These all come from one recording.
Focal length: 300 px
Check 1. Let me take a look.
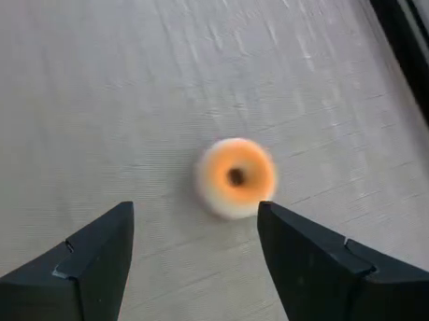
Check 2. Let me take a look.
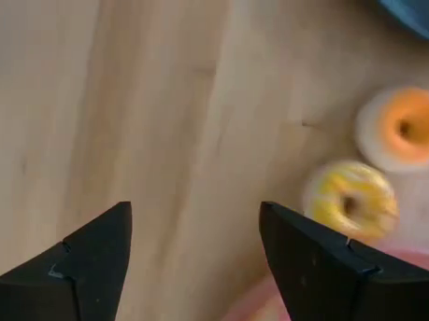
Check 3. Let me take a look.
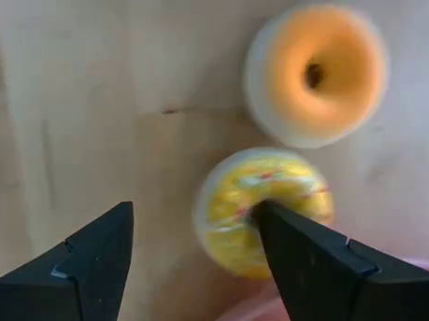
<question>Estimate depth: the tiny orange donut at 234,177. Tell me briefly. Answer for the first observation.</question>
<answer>Estimated at 0.188 m.</answer>
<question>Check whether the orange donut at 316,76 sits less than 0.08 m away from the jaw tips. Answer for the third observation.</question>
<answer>Yes</answer>
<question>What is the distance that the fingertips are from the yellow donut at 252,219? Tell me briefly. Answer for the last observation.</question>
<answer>It measures 0.017 m.</answer>
